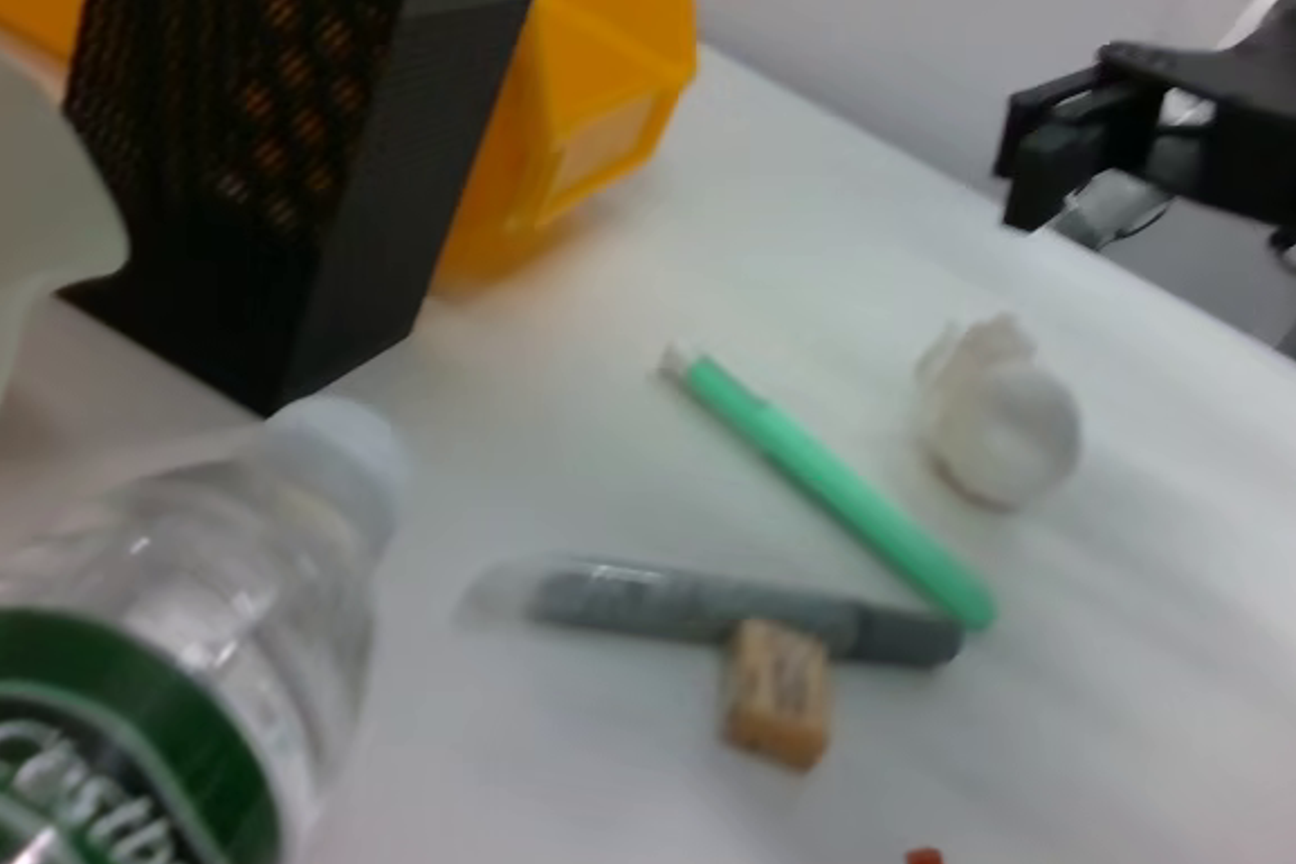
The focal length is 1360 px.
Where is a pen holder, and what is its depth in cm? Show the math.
Location: (290, 63)
Opposite edges: (76, 58), (458, 197)
Size in pixels = sqrt((458 - 76)^2 + (197 - 58)^2) = 407 px
Physical size: about 9.2 cm
Depth = focal length * physical size / size in pixels = 1360 * 9.2 / 407 = 30.7 cm
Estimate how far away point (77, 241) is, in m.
0.264
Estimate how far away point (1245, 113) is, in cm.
33.1
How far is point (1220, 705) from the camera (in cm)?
40.5
